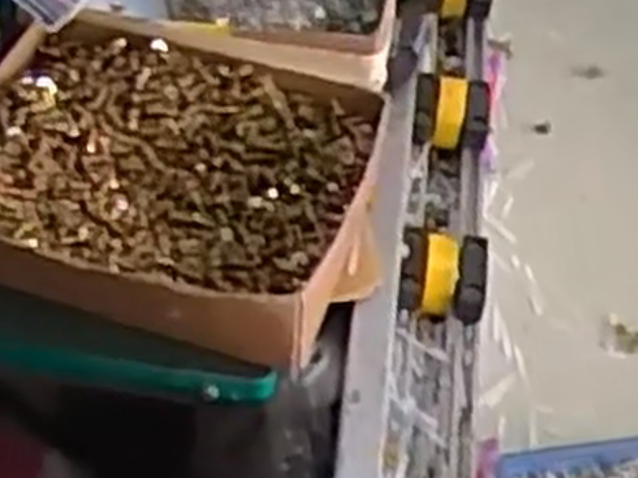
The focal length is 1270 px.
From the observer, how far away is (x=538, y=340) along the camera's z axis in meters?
0.782

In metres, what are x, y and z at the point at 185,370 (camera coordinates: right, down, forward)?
(-0.067, 0.066, 0.637)

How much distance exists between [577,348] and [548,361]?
0.022 metres

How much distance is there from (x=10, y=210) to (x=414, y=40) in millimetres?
313

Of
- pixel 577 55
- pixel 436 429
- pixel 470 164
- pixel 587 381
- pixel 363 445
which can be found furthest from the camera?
pixel 577 55

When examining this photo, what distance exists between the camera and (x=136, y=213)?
667 millimetres

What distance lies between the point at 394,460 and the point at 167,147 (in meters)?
0.209

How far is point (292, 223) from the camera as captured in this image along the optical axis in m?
0.668

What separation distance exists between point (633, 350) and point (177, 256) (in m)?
0.300

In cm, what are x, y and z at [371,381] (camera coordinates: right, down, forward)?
(2.6, 7.1, 63.9)

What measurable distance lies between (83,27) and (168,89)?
0.067m

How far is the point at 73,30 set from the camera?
724 mm

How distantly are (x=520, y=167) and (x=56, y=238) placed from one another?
1.235ft

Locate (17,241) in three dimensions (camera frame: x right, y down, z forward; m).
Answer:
(-0.148, 0.001, 0.615)

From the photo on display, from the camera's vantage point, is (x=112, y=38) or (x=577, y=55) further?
(x=577, y=55)

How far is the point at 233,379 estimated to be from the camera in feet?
2.080

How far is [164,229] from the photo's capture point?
663 millimetres

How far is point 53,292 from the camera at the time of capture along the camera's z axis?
65.4cm

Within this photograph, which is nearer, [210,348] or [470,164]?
[210,348]

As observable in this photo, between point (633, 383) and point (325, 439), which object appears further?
point (633, 383)

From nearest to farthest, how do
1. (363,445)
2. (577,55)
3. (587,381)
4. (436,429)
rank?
(363,445) → (436,429) → (587,381) → (577,55)

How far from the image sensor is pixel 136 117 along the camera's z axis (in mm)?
699

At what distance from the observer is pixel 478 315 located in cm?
73.0
